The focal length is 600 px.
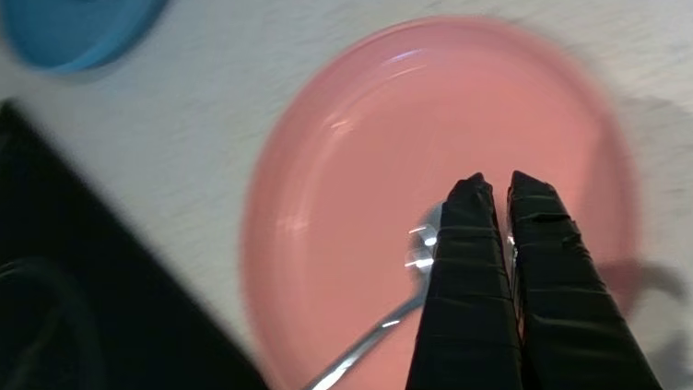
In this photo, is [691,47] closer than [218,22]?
Yes

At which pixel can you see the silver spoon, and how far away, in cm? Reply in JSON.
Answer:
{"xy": [312, 387], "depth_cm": 29.8}

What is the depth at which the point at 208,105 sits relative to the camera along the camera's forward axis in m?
0.396

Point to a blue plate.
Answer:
(73, 28)

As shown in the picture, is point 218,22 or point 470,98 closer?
point 470,98

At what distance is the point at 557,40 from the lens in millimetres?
273

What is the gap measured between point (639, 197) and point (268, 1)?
254mm

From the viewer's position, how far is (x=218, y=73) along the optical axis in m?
0.397

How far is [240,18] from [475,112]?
183mm

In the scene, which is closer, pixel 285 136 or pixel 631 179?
pixel 631 179

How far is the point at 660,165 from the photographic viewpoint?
23.5 cm

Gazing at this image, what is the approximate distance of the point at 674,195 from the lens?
0.752 ft

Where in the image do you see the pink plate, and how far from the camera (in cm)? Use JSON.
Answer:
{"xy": [369, 161], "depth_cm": 31.3}

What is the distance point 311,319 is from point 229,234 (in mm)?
83

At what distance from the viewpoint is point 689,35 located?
23.9cm

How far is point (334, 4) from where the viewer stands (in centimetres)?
35.4

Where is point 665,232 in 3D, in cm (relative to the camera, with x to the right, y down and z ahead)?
(13.1, 1.5, 22.8)

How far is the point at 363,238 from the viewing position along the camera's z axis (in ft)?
1.010

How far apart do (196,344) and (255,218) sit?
8.8 cm

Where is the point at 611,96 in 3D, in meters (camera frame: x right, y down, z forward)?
(0.117, -0.044, 0.252)
